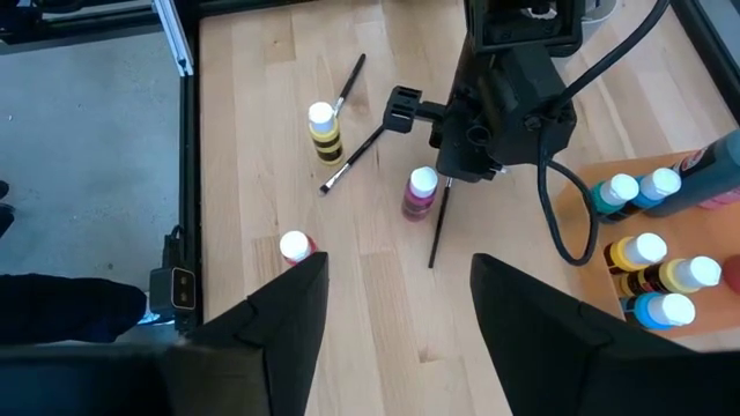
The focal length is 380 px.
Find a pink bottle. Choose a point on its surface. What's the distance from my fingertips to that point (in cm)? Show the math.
Where the fingertips would meet: at (404, 269), depth ~ 10.9 cm
Pink bottle: at (420, 194), depth ~ 38.1 cm
Forward = object depth - fingertip depth = 38.1 - 10.9 = 27.2 cm
Right of the fingertips ~ 4.2 cm
Down from the fingertips ~ -2.9 cm
Straight-line distance = sqrt(forward**2 + right**2 + down**2) = sqrt(27.2**2 + 4.2**2 + (-2.9)**2) = 27.7 cm
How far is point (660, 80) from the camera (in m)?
0.521
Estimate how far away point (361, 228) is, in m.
0.464
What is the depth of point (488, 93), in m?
0.298
